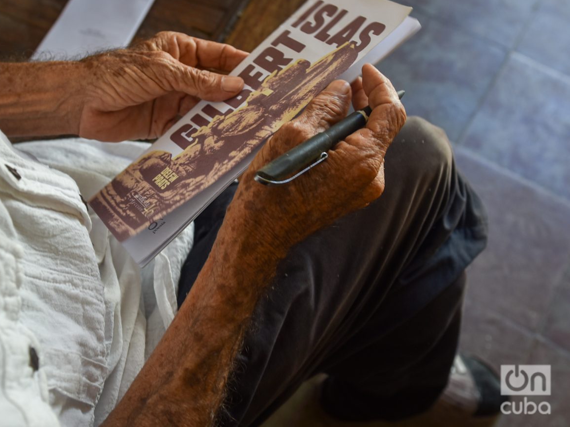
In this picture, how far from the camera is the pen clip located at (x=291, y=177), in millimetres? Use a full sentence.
Seen from the camera, the pen clip located at (x=291, y=177) lies at a depth of 632 mm.
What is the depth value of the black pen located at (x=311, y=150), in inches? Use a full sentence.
The camera is separated from the black pen located at (x=311, y=150) by 24.8 in.
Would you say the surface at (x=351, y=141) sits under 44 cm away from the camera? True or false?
false
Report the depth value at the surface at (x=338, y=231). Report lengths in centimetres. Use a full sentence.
The camera sees the surface at (x=338, y=231) at a depth of 70.5 cm.
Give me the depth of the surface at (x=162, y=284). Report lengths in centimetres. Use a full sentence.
Along the camera's viewing axis, the surface at (x=162, y=284) is 72.6 cm out.
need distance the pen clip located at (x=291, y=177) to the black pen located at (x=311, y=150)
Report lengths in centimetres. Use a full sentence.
Taking depth into account, the pen clip located at (x=291, y=177) and the black pen located at (x=311, y=150) are 2.5 cm apart.
